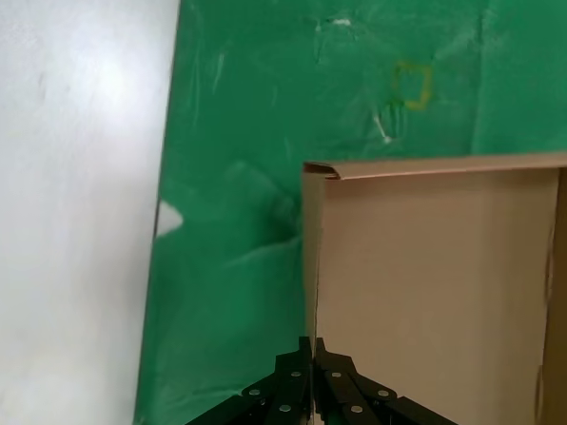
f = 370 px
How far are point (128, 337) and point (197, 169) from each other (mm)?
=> About 125 mm, straight-line.
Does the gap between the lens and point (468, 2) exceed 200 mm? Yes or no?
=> yes
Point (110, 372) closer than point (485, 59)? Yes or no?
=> yes
